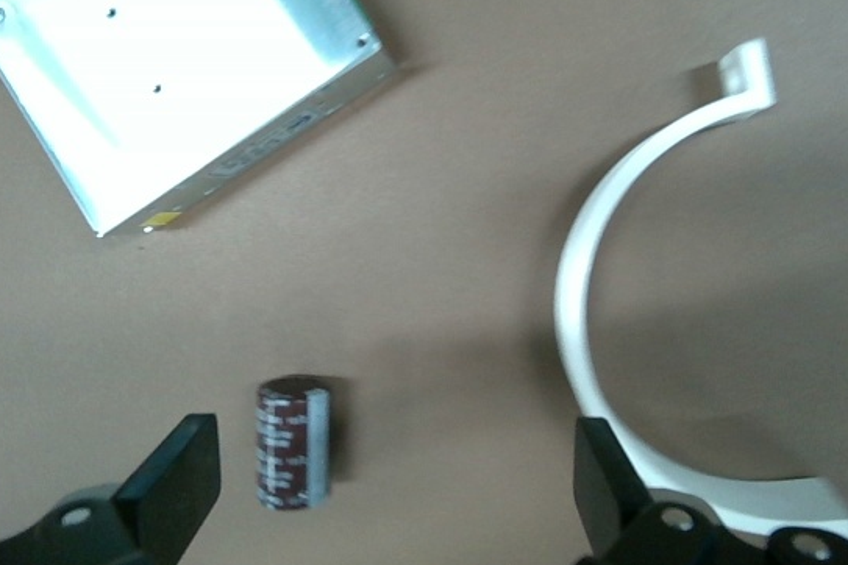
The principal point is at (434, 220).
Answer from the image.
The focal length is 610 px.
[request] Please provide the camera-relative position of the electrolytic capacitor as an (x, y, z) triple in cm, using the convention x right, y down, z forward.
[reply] -5.5, 7.2, 23.4
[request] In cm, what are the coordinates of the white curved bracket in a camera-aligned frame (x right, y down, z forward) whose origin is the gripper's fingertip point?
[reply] 13.0, 4.6, 6.4
